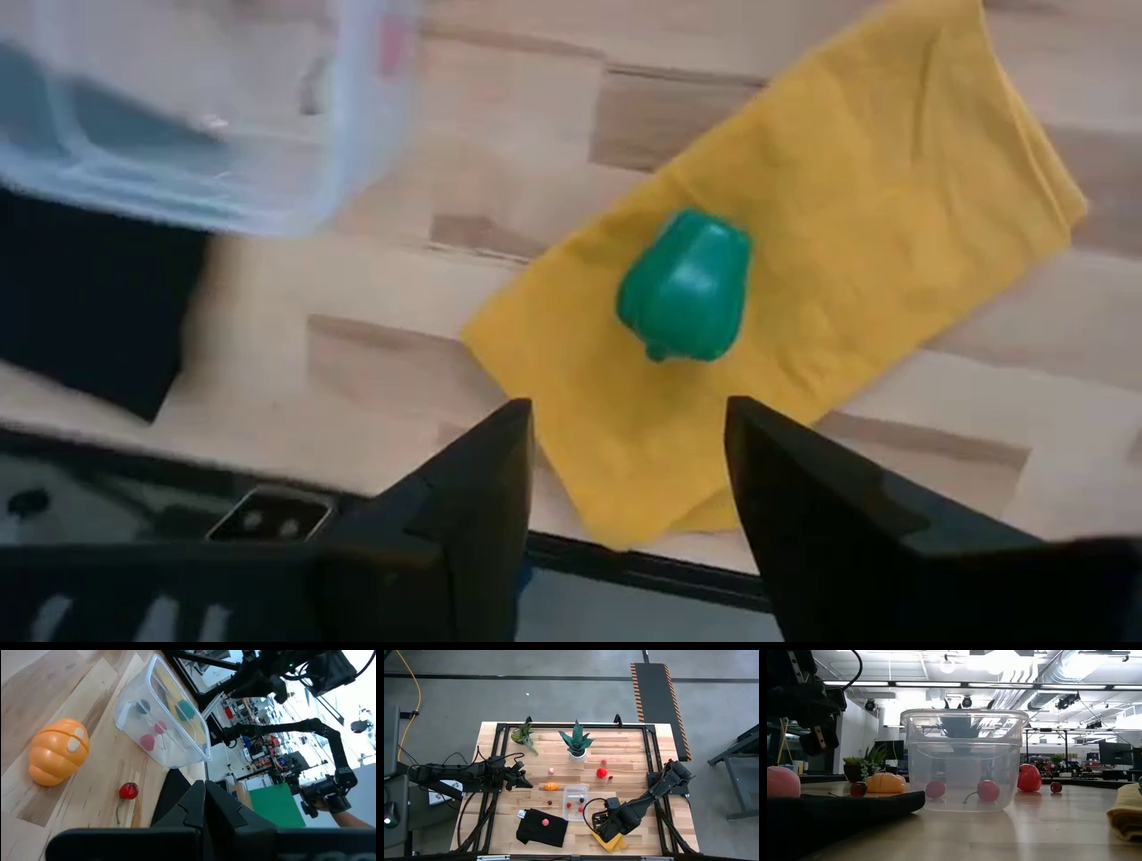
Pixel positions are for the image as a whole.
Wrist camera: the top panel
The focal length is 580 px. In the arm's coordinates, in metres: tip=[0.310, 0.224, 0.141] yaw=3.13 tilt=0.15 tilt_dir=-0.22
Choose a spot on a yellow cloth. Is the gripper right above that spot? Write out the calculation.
Yellow cloth: at (838, 232)
Going straight down, the gripper lands at: (654, 284)
Gap right in the picture ≈ 0.071 m
Gap up in the picture ≈ 0.014 m
Picture right, in the arm's axes = (cos(yaw), sin(yaw)) = (cos(3.13), sin(3.13)) = (-1.000, 0.012)
Picture up, in the arm's axes = (-sin(yaw), cos(yaw)) = (-0.012, -1.000)
Move = gap right × picture right + gap up × picture up = 0.071 × (-1.000, 0.012) + 0.014 × (-0.012, -1.000) = (-0.071, -0.013) m
Goal = tip + move = (0.310, 0.224) + (-0.071, -0.013) = (0.239, 0.211) m
Length of the move = √((-0.071)² + (-0.013)²) = 0.072 m
Lined up (within 0.02 m)? 0.072 ≥ 0.02, so no
